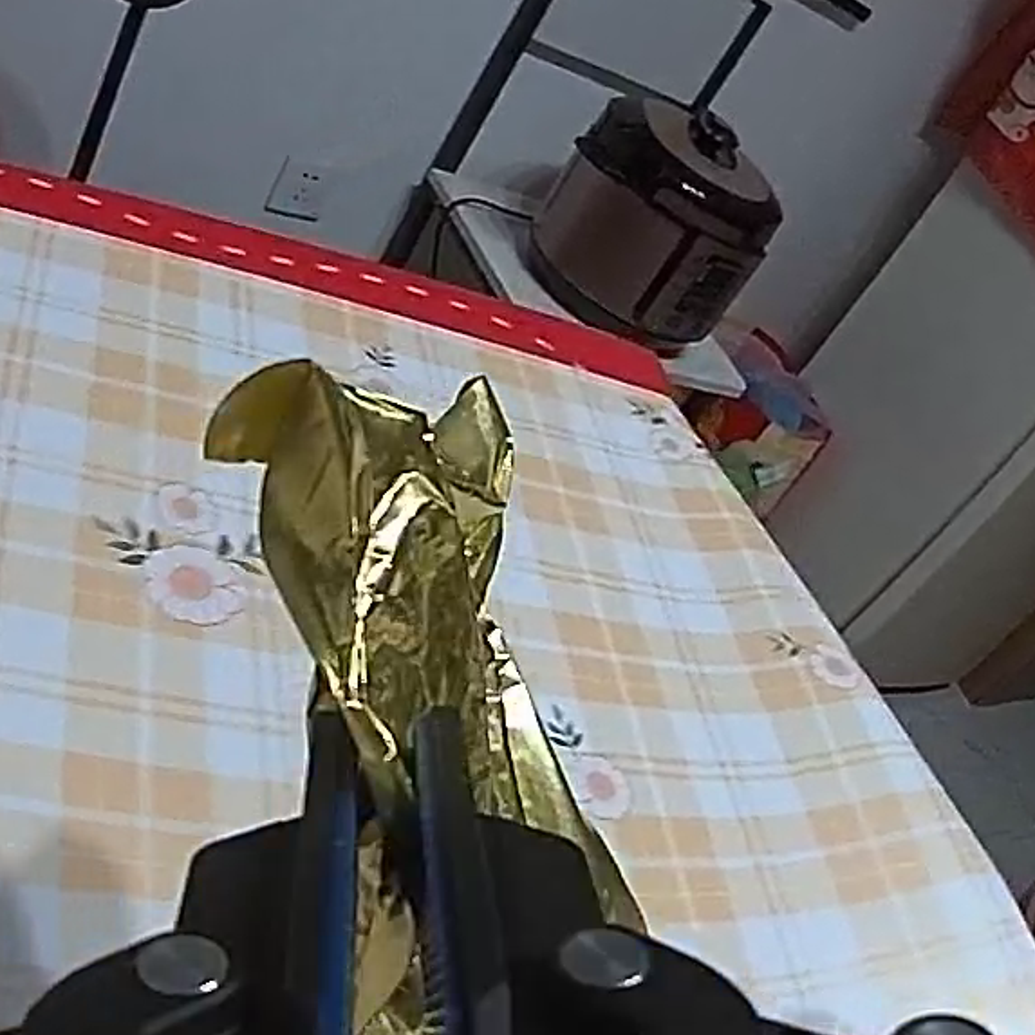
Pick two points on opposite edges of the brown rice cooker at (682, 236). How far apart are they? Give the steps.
Actual size ≈ 26.4 cm
Edges: (563, 172), (751, 273)
Size in the image = √((751 - 563)² + (273 - 172)²) = 213 px
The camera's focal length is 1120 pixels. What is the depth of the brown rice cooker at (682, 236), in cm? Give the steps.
Distance = focal length × actual size / size in the image = 1120 × 26.4 / 213 = 138.8 cm
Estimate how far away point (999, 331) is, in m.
1.540
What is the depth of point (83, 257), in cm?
52.8
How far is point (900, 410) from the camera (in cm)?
171.1
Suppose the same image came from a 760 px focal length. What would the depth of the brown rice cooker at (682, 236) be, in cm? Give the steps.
Distance = focal length × actual size / size in the image = 760 × 26.4 / 213 = 94.2 cm
